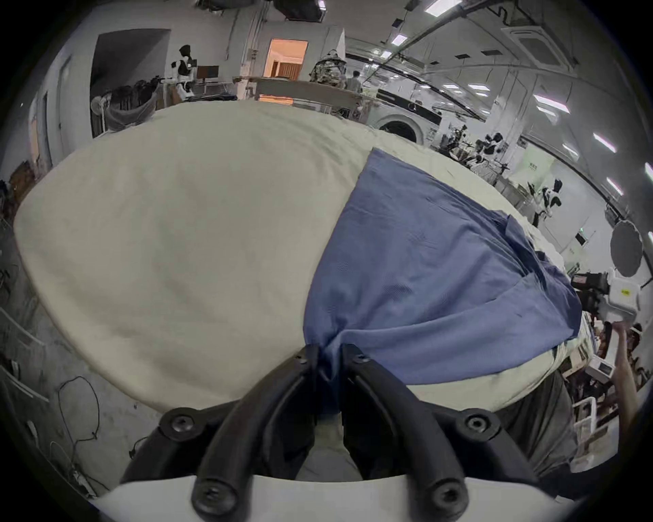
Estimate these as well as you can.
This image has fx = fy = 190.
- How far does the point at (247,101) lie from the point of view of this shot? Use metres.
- 0.636 m.
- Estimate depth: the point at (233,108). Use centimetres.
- 44.9 cm.
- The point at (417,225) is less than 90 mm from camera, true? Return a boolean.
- False
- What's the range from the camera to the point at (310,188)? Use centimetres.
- 20.3 cm.
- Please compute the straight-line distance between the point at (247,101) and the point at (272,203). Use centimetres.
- 88.0 cm.
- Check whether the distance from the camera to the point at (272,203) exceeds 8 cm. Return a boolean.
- True
